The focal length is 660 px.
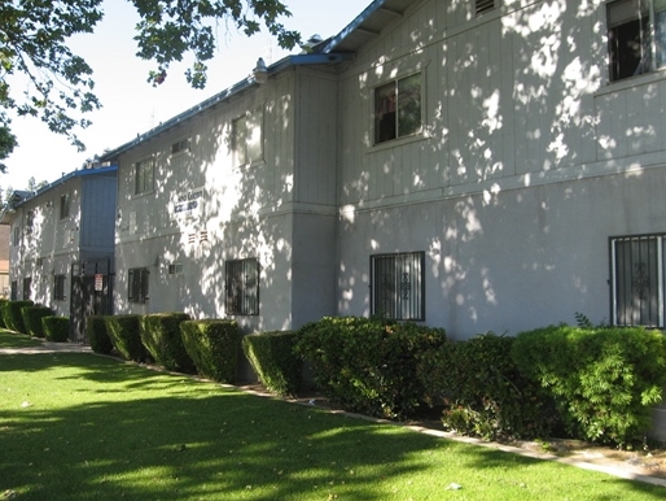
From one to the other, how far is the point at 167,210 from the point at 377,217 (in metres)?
7.18

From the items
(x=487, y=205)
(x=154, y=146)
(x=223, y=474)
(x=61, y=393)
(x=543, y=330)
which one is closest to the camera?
(x=223, y=474)

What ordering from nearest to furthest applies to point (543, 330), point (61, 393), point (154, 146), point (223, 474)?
point (223, 474)
point (543, 330)
point (61, 393)
point (154, 146)

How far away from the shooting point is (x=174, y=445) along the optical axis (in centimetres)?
754

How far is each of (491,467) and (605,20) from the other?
5.60 m

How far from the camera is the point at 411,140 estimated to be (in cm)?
1077

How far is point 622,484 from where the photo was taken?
5.90m

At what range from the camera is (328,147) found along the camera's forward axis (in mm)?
12387

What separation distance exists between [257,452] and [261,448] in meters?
0.15

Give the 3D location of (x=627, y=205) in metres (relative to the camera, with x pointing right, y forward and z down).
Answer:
(3.48, 7.77, -0.53)

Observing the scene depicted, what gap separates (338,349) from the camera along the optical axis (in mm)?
9786

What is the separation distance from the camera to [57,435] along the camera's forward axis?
8111mm

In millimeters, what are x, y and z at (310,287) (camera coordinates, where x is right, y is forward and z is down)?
(-407, 11836, 663)

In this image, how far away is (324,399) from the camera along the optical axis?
1067 centimetres

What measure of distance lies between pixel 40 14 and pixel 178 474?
814 cm

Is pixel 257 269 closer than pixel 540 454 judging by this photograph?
No

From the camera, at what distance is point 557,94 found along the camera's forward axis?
28.4 ft

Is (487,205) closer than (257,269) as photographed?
Yes

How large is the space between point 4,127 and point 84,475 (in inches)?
744

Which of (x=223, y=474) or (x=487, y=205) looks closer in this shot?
(x=223, y=474)

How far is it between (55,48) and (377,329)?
7388mm

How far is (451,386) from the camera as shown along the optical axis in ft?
27.4

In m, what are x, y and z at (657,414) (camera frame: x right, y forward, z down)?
(3.65, 7.40, 1.84)
